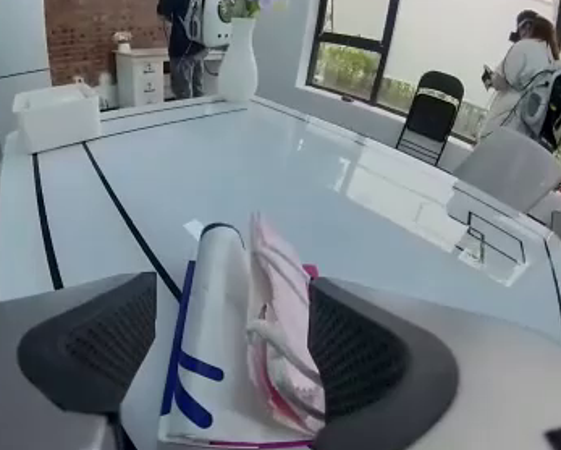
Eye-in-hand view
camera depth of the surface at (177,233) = 0.210 metres.
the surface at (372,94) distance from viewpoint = 2.601 metres.
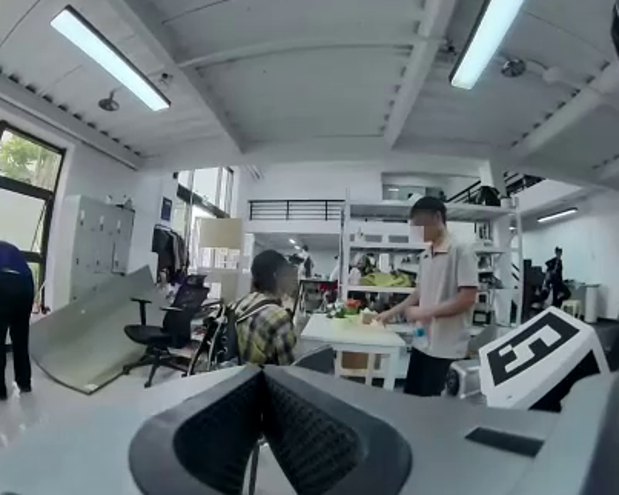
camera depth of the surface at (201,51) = 1.449 metres.
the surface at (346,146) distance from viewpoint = 2.955 metres.
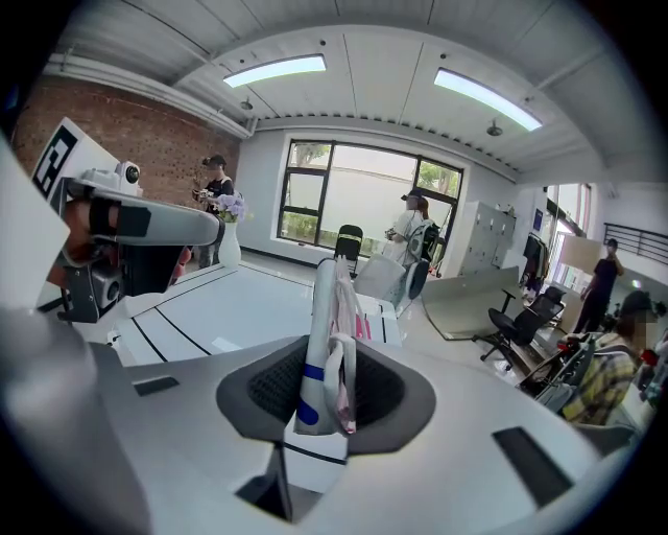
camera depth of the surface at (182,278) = 0.469 metres.
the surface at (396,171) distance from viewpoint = 2.657 metres.
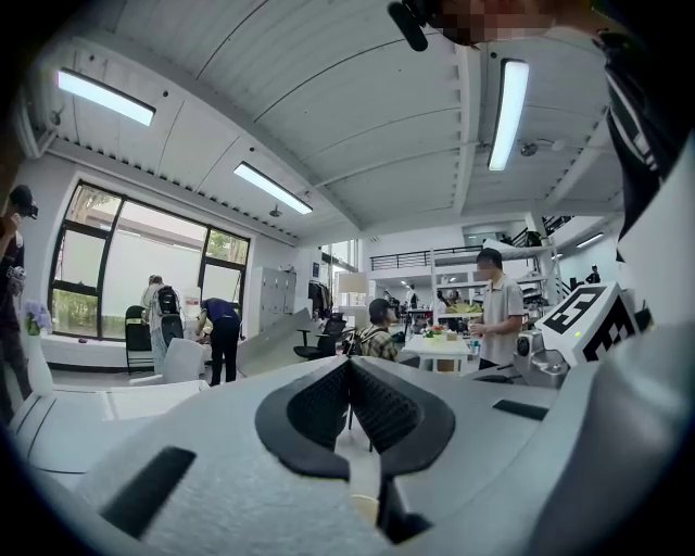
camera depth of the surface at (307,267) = 4.815 metres.
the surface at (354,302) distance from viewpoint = 5.109 metres.
